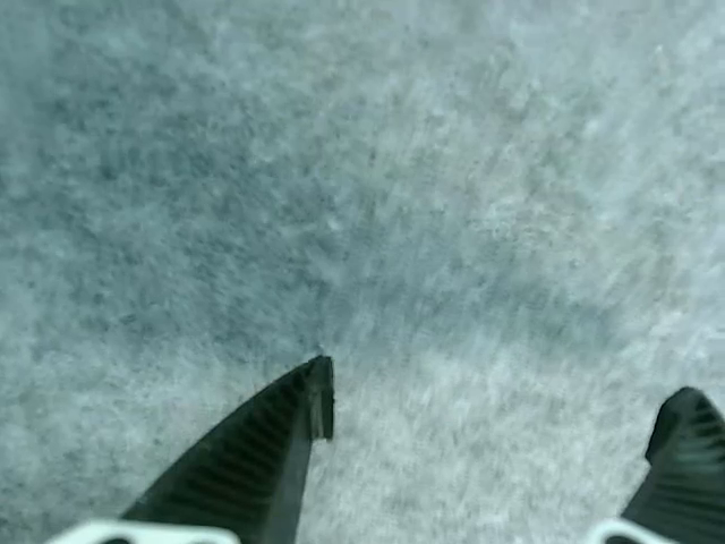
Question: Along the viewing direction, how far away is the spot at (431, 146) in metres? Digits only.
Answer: 0.112

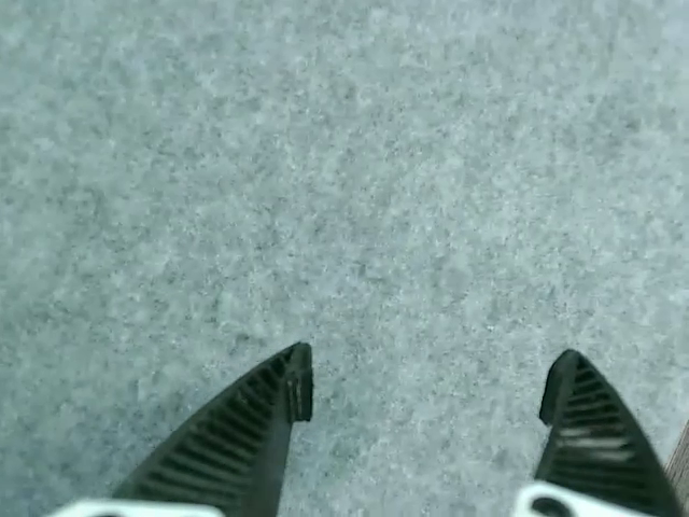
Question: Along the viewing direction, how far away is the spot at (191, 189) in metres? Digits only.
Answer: 0.180

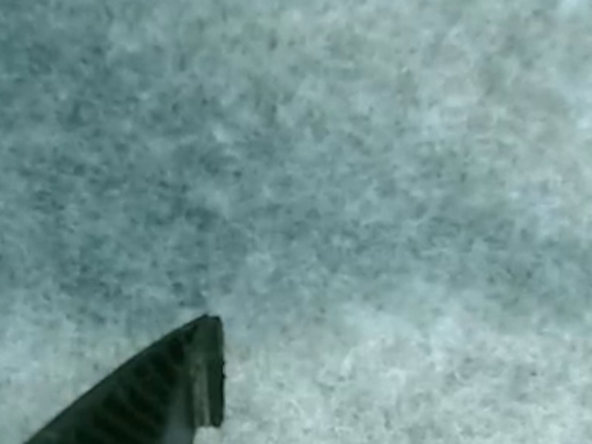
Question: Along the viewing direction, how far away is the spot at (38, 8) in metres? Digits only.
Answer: 0.108

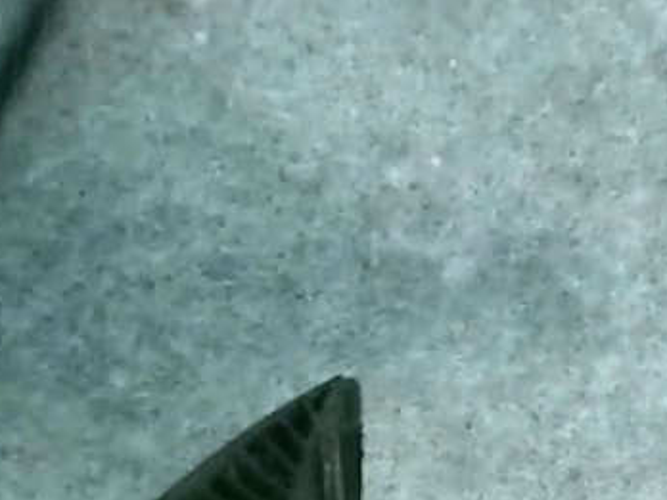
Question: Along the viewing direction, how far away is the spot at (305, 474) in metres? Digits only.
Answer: 0.107

